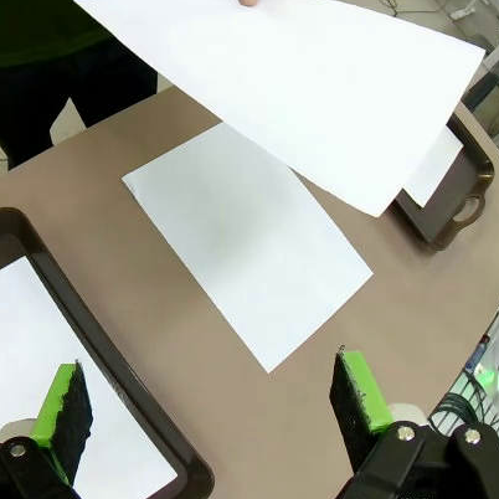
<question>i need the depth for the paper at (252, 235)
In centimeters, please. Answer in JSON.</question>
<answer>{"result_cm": 56.4}</answer>
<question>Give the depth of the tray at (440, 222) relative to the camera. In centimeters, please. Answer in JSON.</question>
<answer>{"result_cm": 64.0}</answer>
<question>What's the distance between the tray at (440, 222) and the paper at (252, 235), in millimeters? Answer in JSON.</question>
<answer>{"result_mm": 332}</answer>
